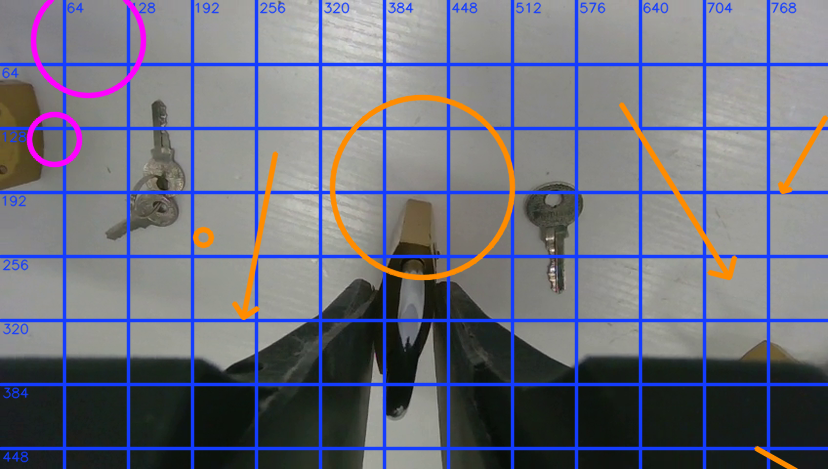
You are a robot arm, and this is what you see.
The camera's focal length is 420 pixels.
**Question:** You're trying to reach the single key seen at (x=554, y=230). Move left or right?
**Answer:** right

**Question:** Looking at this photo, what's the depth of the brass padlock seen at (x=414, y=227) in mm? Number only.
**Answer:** 130

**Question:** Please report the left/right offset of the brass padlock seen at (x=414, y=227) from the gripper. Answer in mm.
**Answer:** 4 to the right

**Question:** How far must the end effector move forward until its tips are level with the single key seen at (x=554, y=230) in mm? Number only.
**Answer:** 18

